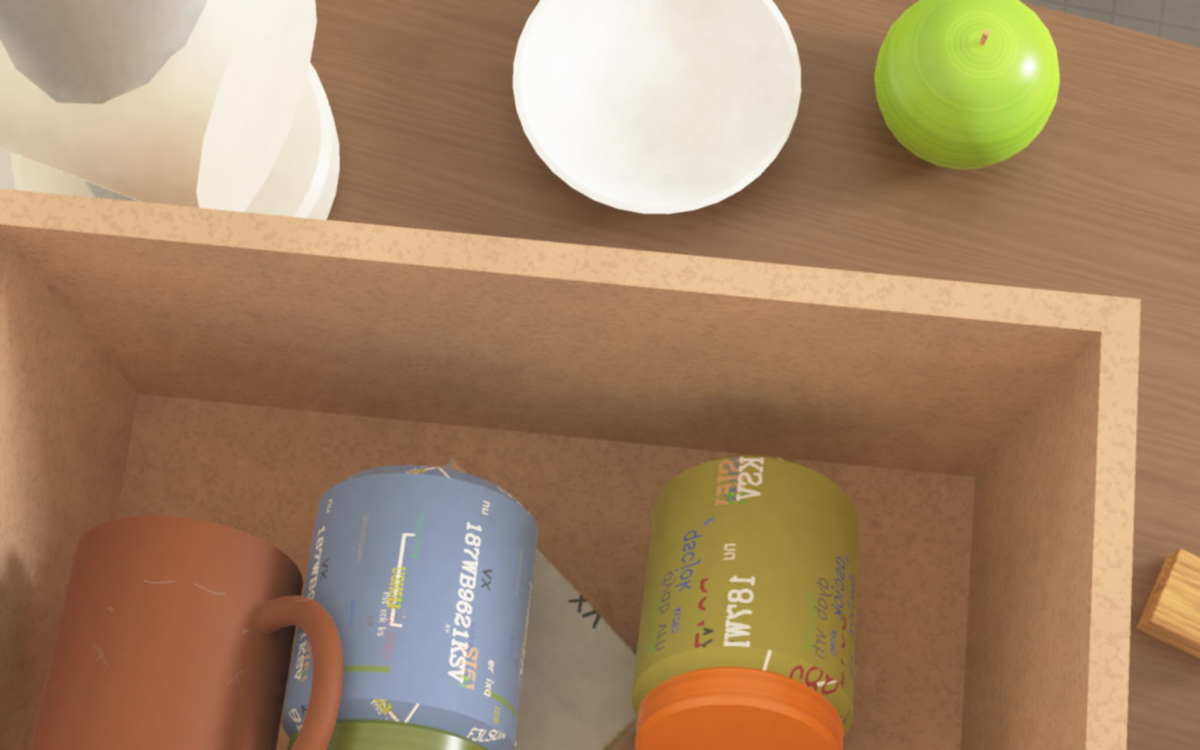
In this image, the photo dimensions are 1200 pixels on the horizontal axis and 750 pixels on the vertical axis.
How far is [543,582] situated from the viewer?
29.92 inches

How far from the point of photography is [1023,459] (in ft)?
2.457

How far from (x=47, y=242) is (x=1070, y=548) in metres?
0.348

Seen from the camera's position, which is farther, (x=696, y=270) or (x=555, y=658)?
(x=555, y=658)

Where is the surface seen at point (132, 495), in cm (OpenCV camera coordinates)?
(-19.6, 5.0, 84.6)

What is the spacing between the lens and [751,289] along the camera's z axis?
64.4 cm

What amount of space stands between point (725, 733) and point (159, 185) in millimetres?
284

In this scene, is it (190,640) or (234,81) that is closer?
(190,640)

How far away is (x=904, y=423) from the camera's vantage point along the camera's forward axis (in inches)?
30.56

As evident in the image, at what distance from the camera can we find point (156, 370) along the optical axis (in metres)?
0.815

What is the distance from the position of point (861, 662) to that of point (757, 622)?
154 mm

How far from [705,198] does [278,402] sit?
199 mm

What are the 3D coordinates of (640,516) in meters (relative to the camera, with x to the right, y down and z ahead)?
(0.017, 0.059, 0.845)

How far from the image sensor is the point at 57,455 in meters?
0.747

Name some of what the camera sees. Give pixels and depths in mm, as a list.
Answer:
- bowl (657,97): 893 mm

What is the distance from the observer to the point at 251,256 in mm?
655

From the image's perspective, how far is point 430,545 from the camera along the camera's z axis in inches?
26.76

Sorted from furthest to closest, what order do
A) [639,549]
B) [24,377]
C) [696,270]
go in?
[639,549]
[24,377]
[696,270]
